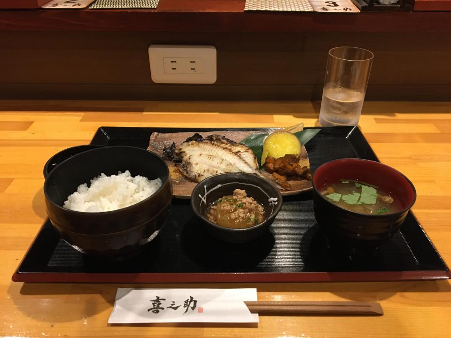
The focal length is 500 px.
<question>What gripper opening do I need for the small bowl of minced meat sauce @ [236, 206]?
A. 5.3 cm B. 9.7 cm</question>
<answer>B</answer>
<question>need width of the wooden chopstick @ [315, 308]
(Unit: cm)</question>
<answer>1.2 cm</answer>
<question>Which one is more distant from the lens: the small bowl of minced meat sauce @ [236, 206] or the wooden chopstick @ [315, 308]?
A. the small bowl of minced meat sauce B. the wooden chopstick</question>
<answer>A</answer>
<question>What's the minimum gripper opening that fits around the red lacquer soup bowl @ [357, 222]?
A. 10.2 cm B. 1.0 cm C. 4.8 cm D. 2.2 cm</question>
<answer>A</answer>
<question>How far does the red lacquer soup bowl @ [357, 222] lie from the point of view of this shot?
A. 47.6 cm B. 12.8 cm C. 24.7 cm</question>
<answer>A</answer>
